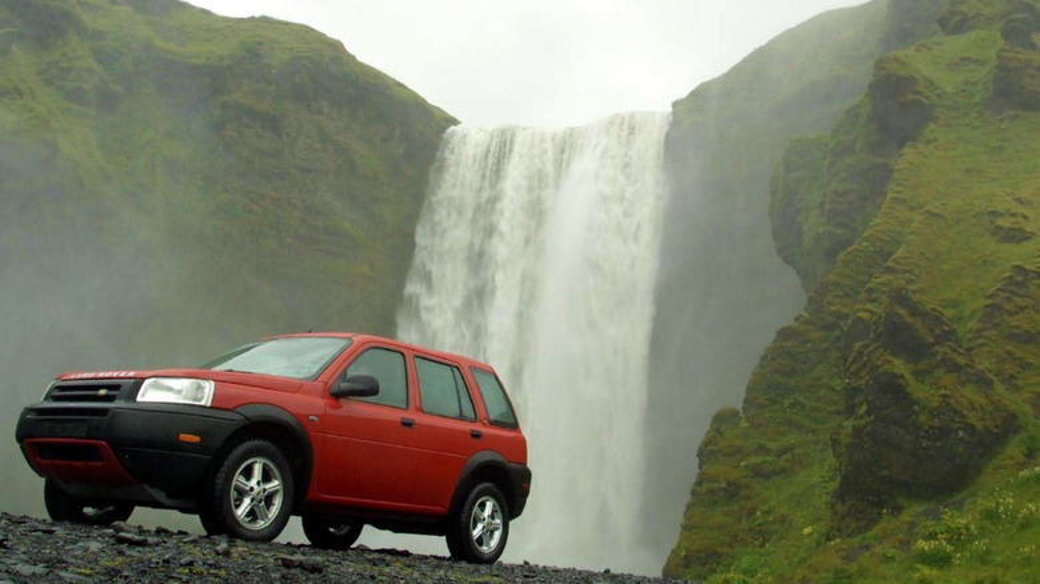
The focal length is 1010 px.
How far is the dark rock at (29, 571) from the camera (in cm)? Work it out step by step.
Endpoints: (12, 567), (48, 571)
Actual size ≈ 20.2 cm
Size in pixels = sqrt((48 - 12)^2 + (571 - 567)^2) = 36 px
Depth = focal length * actual size / size in pixels = 1010 * 20.2 / 36 = 566.7 cm
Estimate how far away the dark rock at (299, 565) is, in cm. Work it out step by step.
Endpoints: (278, 560), (325, 568)
Actual size ≈ 32.6 cm
Size in pixels = sqrt((325 - 278)^2 + (568 - 560)^2) = 48 px
Depth = focal length * actual size / size in pixels = 1010 * 32.6 / 48 = 686.0 cm
